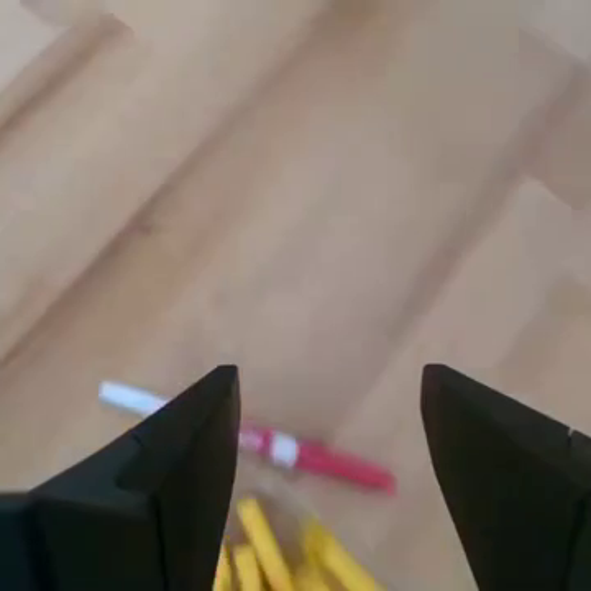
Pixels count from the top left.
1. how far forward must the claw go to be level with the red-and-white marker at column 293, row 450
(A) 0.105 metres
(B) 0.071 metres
(A)
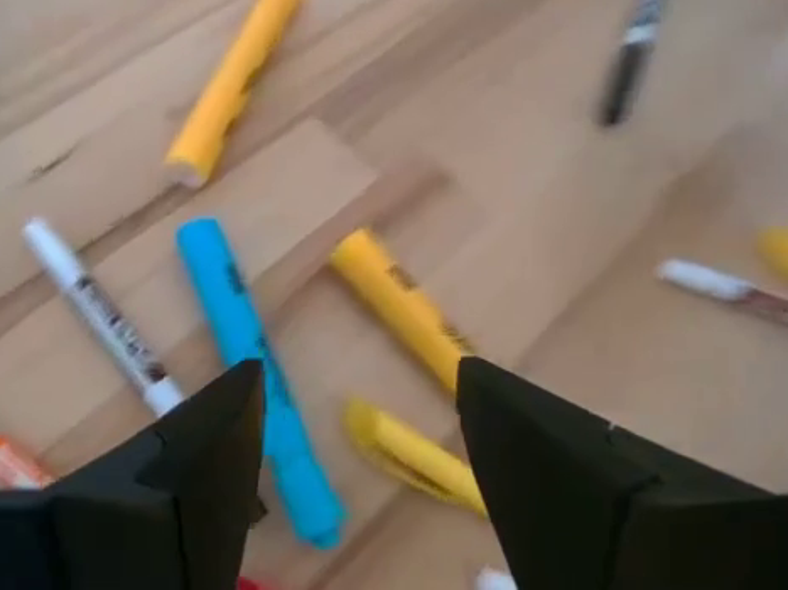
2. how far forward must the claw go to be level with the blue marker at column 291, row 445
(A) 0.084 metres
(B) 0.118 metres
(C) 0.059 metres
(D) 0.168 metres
(C)
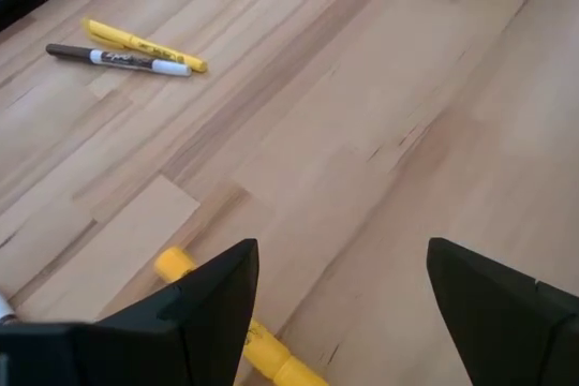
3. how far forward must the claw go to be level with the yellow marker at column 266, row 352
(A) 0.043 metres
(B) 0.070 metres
(A)
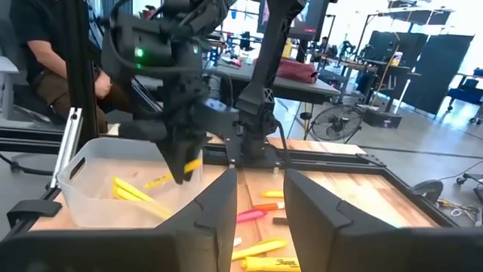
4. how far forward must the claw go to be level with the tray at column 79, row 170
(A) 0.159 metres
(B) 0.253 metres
(B)
